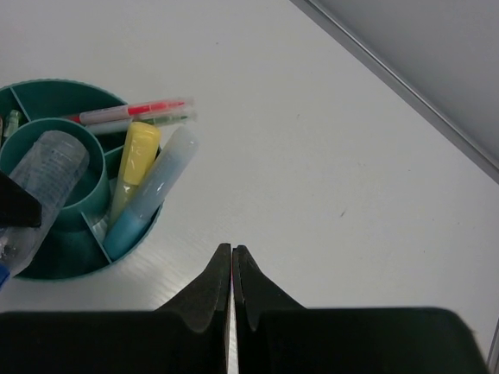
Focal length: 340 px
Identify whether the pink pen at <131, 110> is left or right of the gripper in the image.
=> left
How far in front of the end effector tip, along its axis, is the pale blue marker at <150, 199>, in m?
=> 0.084 meters
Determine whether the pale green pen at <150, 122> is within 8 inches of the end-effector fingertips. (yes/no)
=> yes
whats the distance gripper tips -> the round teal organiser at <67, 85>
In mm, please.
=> 199 millimeters
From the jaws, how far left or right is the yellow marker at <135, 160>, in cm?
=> 7.1 centimeters to the left
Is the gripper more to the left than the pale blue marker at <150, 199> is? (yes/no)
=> no
